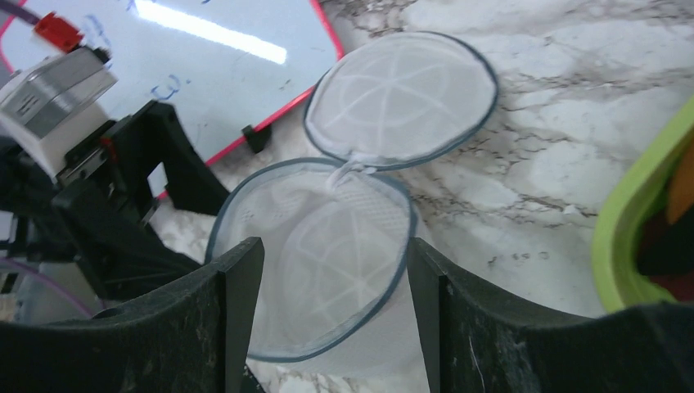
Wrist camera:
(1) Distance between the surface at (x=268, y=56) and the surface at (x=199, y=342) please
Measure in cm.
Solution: They're about 33.9cm apart.
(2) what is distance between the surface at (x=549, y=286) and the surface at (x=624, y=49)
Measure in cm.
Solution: Looks like 17.4cm.
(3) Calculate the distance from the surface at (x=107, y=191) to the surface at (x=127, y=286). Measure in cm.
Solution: Roughly 6.9cm.
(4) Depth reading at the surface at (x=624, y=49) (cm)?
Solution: Roughly 24.6cm.
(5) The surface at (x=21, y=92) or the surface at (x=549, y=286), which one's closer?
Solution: The surface at (x=21, y=92), by the look of it.
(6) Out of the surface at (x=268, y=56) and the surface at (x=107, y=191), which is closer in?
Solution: The surface at (x=107, y=191) is the nearer one.
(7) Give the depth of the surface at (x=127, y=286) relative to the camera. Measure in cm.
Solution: Looks like 23.9cm.
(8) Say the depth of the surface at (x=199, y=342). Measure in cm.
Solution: 8.4cm, roughly.
